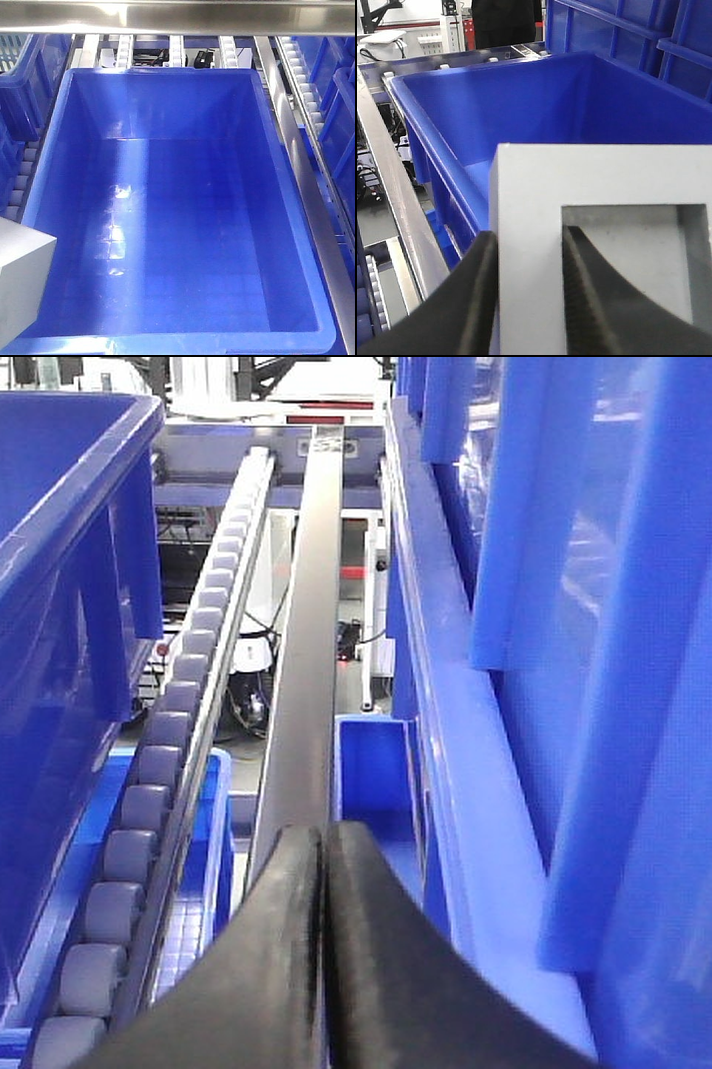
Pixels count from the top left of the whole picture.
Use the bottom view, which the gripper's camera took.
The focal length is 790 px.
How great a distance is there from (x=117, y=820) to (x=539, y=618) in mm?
303

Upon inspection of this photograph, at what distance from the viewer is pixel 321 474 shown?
33.88 inches

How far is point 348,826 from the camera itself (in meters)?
0.117

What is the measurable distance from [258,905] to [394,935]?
1.6cm

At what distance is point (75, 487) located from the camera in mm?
363

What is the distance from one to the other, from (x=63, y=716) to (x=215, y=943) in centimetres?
31.8

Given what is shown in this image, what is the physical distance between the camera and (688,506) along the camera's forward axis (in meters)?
0.121

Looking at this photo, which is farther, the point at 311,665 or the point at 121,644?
the point at 311,665

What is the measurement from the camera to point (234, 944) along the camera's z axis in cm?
8.3

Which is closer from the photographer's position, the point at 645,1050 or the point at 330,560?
the point at 645,1050

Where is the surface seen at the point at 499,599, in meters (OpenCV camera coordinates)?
(0.040, -0.032, 0.220)

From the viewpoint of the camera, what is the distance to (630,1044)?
12.1 cm

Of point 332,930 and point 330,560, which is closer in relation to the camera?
point 332,930

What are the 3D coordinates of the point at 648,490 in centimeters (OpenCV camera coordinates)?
(4.4, -3.3, 12.0)

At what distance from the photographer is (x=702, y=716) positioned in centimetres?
10.1

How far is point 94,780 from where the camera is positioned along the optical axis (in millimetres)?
430

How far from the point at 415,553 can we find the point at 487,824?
171 mm

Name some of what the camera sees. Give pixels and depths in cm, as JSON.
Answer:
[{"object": "metal rail", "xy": [306, 615], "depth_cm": 60.1}]
